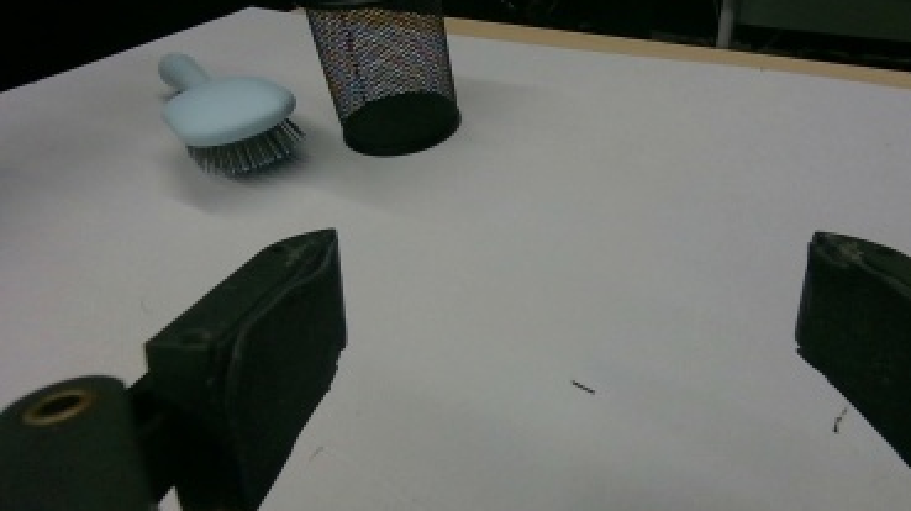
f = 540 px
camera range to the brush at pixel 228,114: 31.7 centimeters
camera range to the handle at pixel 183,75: 41.7 centimeters
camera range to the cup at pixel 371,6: 29.3 centimeters
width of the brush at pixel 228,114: 8.7 centimeters
